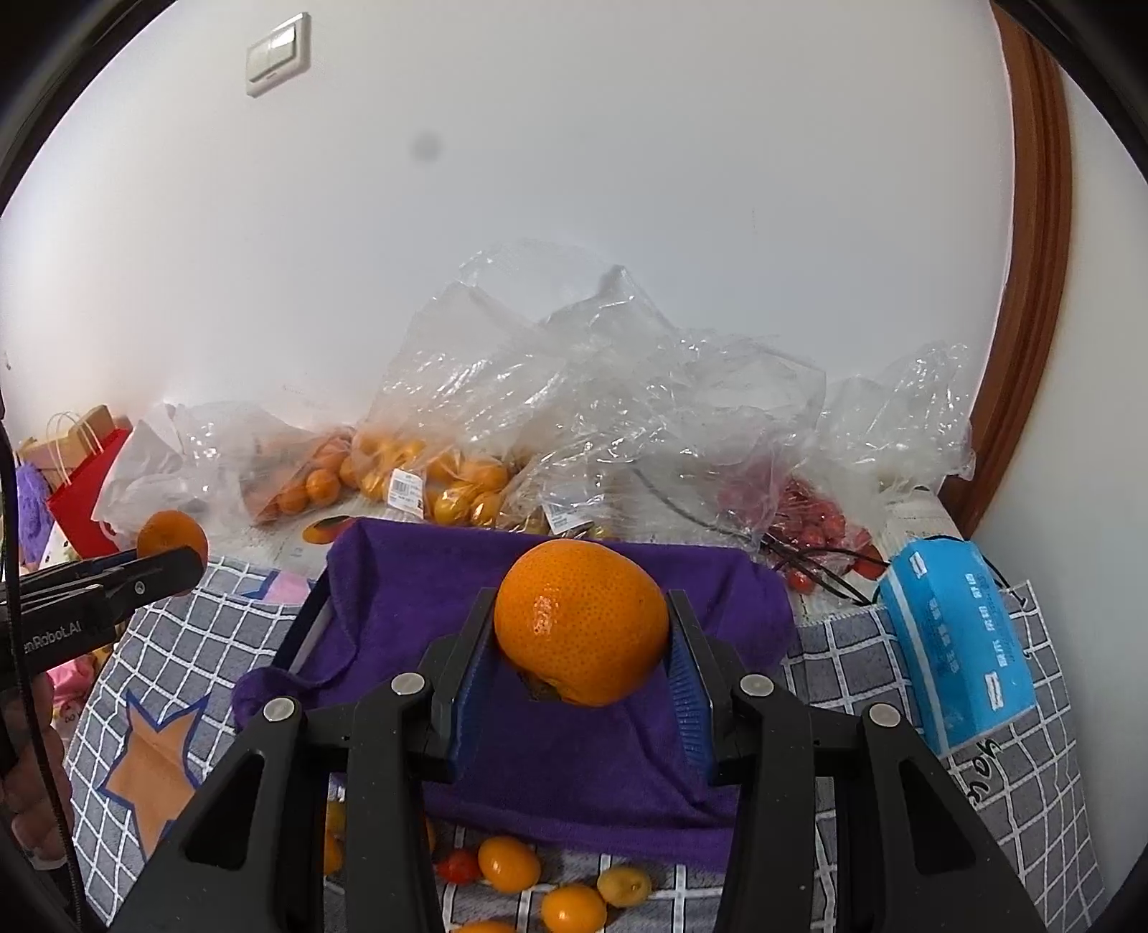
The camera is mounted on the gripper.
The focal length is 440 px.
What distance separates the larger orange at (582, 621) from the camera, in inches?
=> 3.6 in
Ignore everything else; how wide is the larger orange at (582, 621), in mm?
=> 41 mm
